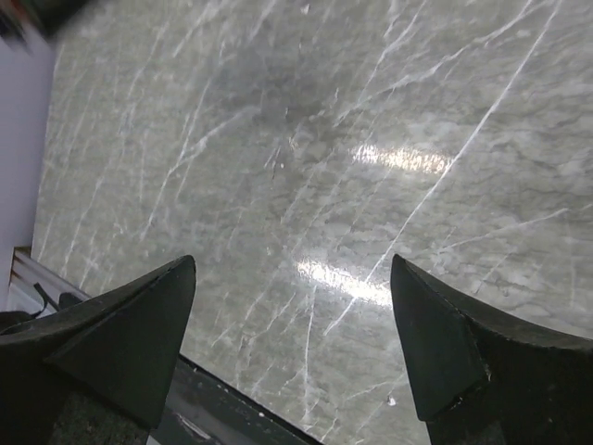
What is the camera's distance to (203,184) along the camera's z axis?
0.437 meters

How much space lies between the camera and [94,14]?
0.562m

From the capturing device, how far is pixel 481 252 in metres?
0.283

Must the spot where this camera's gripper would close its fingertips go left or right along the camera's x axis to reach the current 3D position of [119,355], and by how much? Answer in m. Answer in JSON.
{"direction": "left", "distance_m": 0.041}

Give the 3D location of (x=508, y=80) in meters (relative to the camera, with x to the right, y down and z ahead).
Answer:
(0.156, -0.107, 0.274)

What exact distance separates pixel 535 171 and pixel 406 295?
20.2 centimetres

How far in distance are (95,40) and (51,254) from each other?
0.363 metres

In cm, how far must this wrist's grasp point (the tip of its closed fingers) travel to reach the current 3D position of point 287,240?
22.5

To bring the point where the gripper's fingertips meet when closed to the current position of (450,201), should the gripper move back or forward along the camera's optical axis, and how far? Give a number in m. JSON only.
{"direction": "forward", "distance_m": 0.145}

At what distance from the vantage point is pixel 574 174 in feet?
0.829

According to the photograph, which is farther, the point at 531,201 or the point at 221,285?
the point at 221,285

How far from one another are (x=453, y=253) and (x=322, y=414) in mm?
201

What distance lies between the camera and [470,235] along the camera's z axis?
0.941 ft

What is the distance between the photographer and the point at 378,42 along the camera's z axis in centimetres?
32.7

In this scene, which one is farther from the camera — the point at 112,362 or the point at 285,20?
the point at 285,20

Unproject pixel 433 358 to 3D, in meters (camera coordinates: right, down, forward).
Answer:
(0.036, 0.038, 0.100)

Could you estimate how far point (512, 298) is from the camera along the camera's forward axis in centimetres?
27.1

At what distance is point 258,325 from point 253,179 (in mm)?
159

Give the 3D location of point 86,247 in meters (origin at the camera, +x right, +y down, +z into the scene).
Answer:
(-0.341, 0.042, 0.567)

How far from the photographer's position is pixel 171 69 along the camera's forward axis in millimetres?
468

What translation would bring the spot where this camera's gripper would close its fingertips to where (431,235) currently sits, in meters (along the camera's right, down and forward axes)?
(0.111, -0.006, 0.153)

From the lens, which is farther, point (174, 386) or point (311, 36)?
point (174, 386)

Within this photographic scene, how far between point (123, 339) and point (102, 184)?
20.81 inches

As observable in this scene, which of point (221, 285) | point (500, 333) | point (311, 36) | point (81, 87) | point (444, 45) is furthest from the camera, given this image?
point (81, 87)

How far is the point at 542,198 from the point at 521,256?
4.4 centimetres

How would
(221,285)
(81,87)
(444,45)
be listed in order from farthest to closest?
(81,87) → (221,285) → (444,45)

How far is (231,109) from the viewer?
16.37 inches
